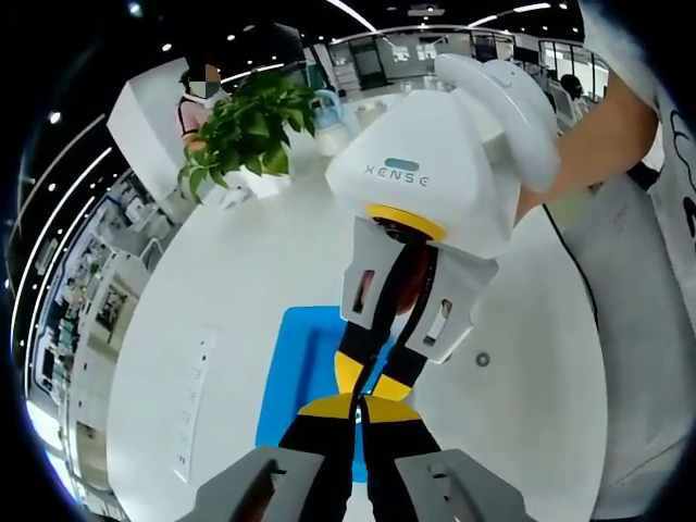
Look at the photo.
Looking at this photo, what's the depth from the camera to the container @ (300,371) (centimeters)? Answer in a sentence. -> The range from the camera to the container @ (300,371) is 26.6 cm.
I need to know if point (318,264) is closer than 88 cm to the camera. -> Yes
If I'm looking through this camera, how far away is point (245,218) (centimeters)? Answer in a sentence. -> Relative to the camera, point (245,218) sits at a depth of 55.4 cm.
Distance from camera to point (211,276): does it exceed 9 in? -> Yes
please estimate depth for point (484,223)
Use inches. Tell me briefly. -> The distance from the camera to point (484,223) is 2.6 in.
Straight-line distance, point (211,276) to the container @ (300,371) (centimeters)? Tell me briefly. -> Straight-line distance, point (211,276) to the container @ (300,371): 35.2 cm.
